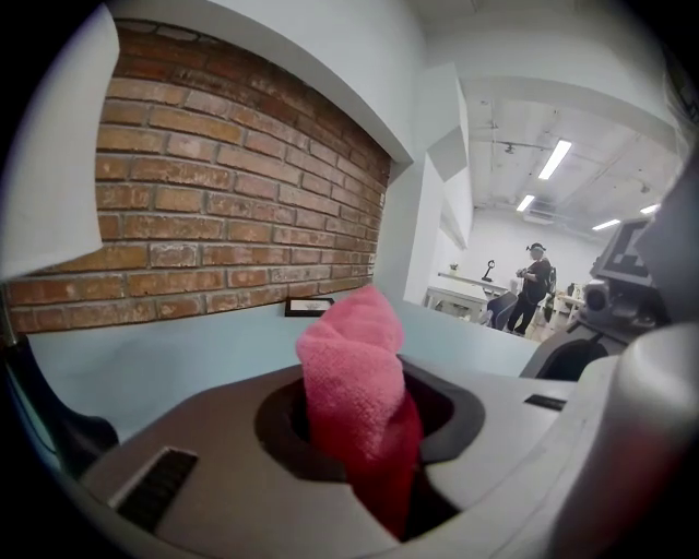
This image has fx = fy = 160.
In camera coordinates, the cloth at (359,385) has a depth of 62 millimeters.
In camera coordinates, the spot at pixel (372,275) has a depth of 837 millimeters.
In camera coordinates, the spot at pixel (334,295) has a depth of 616 millimeters.
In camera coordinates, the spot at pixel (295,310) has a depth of 411 millimeters.
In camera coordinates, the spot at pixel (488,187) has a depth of 3006 millimeters.
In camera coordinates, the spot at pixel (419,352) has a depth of 327 millimeters.
